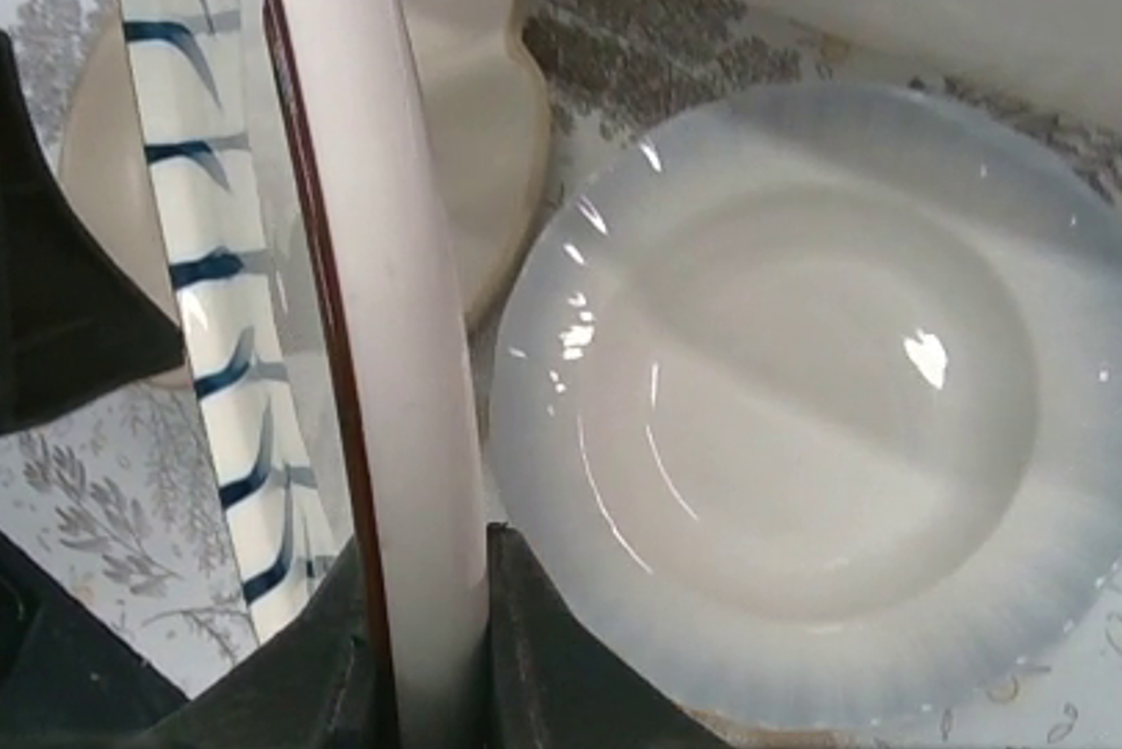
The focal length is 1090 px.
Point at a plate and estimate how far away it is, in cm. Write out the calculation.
Location: (827, 413)
Edge pixels: (827, 87), (827, 725)
Apparent span = 725 - 87 = 638 px
True span: about 17.7 cm
Distance = focal length * true span / apparent span = 1090 * 17.7 / 638 = 30.2 cm
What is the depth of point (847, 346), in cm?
32.5
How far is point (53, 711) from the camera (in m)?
0.465
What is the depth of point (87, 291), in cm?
30.1
